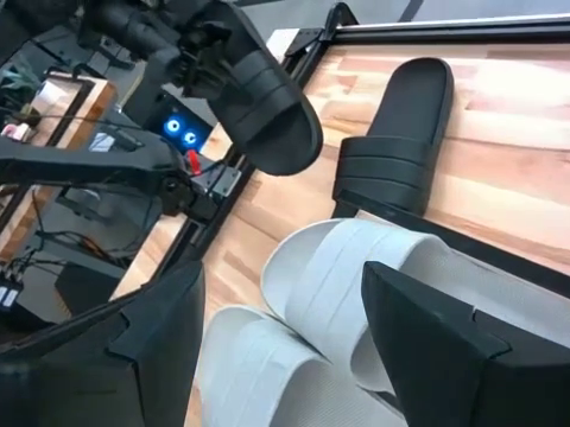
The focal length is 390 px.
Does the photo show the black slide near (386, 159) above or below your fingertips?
Above
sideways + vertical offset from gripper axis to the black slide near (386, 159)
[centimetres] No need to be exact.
Right: 14 centimetres, down: 5 centimetres
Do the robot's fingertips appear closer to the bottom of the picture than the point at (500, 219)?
Yes
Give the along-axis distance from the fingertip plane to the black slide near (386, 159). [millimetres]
342 millimetres
